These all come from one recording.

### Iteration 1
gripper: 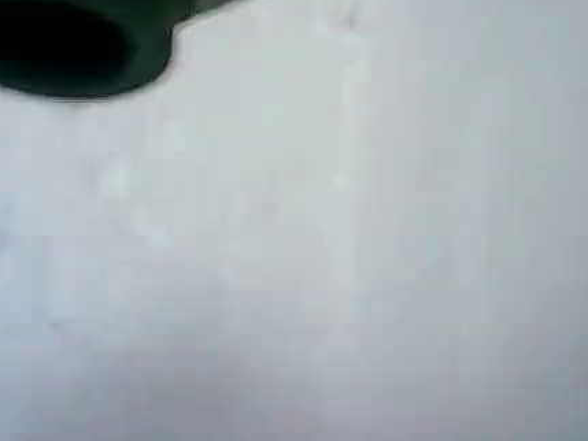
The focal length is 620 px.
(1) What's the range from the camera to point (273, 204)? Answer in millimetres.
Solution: 201mm
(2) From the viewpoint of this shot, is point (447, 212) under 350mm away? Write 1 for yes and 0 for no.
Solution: 1
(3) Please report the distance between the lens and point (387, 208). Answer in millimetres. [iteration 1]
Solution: 200mm

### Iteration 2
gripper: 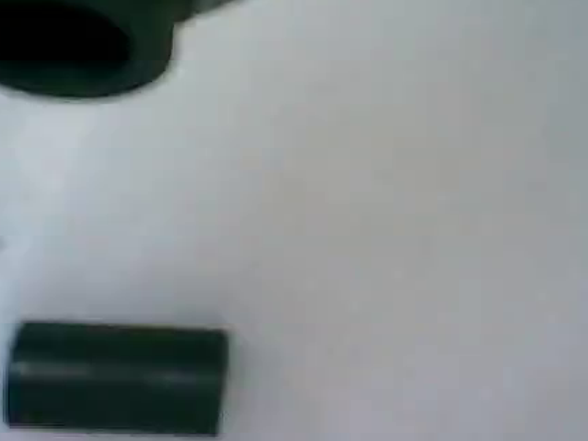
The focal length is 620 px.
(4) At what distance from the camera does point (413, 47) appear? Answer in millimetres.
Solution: 270mm
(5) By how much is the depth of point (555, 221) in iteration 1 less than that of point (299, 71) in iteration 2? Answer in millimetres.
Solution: 63mm
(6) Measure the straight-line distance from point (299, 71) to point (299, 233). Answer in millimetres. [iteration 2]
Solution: 70mm

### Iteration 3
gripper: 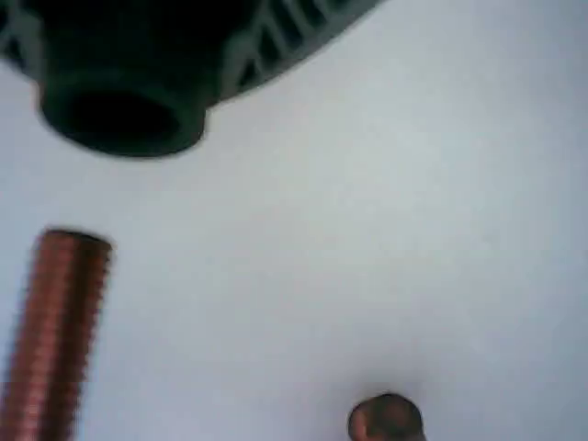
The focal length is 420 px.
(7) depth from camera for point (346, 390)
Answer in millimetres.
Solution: 194mm
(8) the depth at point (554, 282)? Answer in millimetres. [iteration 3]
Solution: 207mm
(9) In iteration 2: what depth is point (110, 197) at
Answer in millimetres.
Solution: 245mm
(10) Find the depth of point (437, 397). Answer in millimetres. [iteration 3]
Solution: 194mm
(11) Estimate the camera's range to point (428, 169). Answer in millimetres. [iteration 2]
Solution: 259mm
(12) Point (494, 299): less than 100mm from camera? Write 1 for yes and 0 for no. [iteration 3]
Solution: 0
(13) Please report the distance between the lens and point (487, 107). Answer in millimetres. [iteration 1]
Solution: 186mm
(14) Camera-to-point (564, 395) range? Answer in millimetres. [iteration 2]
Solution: 244mm
